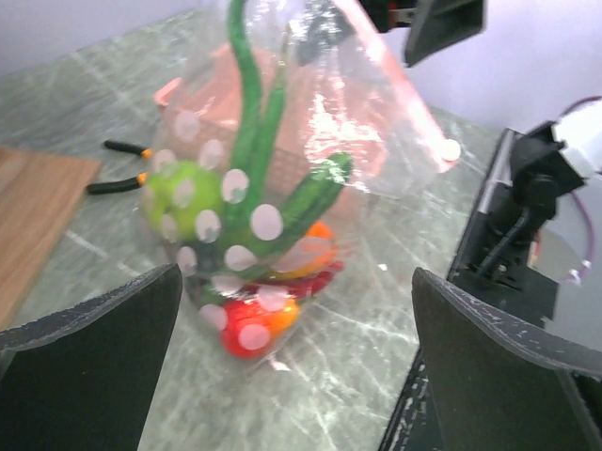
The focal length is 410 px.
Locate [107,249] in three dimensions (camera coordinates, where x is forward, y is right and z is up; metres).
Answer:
(0.449, -0.212, -0.026)

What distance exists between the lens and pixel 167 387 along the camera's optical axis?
0.361m

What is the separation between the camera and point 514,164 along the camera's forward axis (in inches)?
18.88

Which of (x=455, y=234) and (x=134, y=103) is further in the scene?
(x=134, y=103)

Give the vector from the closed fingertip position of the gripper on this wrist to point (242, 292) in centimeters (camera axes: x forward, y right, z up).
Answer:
(20.8, -4.9, -4.0)

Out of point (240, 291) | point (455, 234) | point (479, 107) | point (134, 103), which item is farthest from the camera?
point (479, 107)

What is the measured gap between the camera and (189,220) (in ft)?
1.210

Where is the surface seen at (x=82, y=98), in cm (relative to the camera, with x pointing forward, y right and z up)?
(62.1, -33.1, 19.3)

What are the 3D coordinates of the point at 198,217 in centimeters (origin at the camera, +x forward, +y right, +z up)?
(36.3, -9.0, 0.7)

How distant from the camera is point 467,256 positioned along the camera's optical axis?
1.686 feet

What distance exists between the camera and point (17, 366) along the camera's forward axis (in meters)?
0.068

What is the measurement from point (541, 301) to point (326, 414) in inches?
12.05

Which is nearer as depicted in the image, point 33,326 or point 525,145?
point 33,326

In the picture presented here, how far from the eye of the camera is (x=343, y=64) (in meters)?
0.291

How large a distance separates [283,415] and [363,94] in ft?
0.916

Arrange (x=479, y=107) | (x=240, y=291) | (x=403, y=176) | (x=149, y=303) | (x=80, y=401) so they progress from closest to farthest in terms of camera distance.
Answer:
(x=80, y=401)
(x=149, y=303)
(x=403, y=176)
(x=240, y=291)
(x=479, y=107)

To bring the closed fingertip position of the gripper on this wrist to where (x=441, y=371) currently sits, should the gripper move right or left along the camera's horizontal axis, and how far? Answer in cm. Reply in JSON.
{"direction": "right", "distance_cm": 4.2}

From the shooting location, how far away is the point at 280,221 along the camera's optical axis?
31.8 centimetres

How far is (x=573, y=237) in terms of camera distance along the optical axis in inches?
22.66

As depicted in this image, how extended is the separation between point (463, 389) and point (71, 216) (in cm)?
47.6

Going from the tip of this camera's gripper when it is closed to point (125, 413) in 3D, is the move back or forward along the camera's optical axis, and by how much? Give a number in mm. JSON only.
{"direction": "back", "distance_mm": 42}

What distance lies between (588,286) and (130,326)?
58.8 centimetres

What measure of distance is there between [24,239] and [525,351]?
0.484m

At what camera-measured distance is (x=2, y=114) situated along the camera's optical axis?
0.571m

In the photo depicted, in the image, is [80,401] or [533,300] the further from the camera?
[533,300]

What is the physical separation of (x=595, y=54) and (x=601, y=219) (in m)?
0.262

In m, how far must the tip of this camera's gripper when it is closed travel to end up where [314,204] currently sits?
0.161
